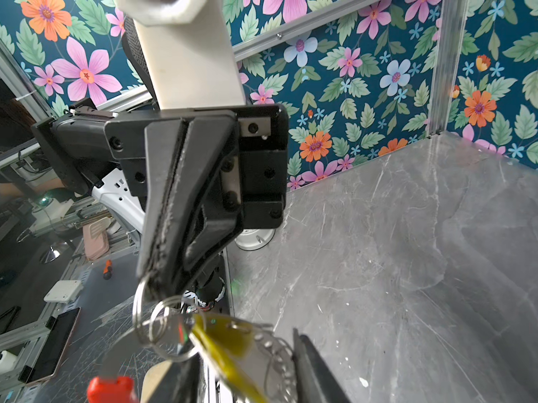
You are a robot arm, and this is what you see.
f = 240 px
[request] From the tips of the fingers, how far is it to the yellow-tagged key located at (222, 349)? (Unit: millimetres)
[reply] 12 mm away.
